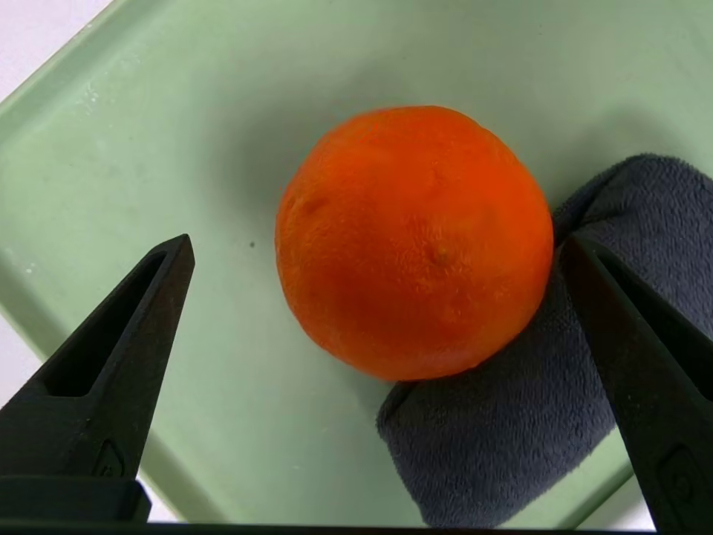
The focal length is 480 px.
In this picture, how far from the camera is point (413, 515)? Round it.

approximately 19 centimeters

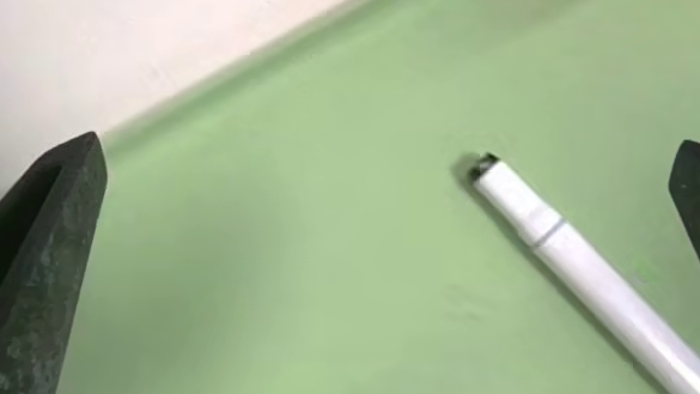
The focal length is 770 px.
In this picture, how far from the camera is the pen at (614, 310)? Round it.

approximately 28 centimeters

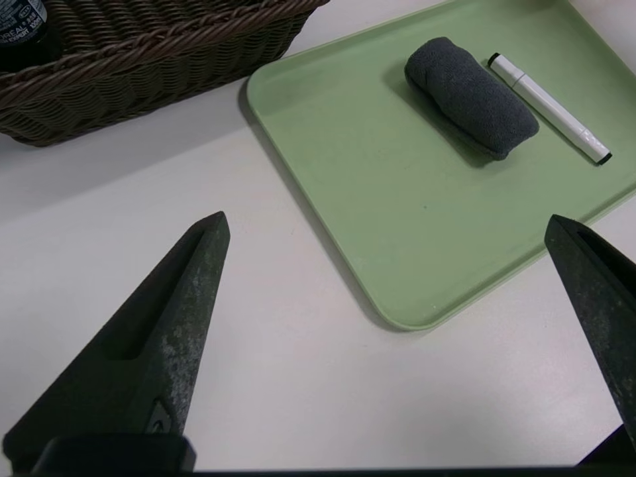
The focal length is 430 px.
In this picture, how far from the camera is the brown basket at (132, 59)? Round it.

approximately 28 centimeters

